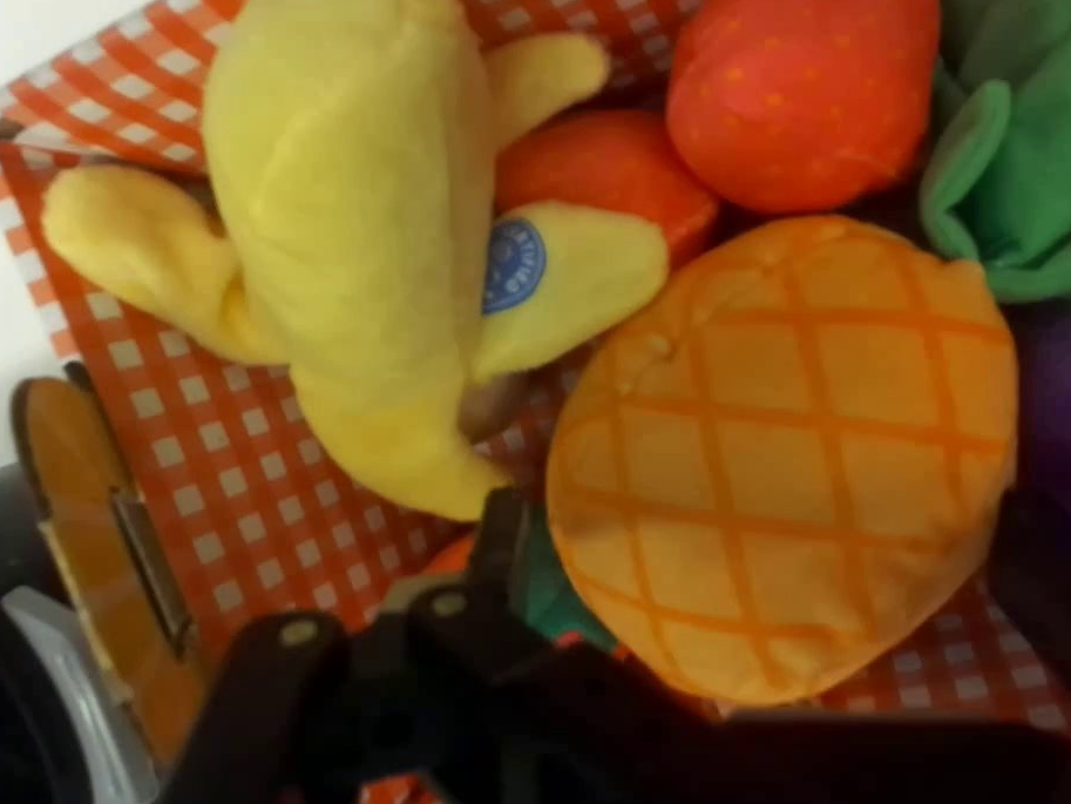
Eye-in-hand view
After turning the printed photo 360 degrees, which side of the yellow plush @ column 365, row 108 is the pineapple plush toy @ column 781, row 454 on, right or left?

Right

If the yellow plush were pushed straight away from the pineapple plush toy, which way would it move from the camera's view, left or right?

Left

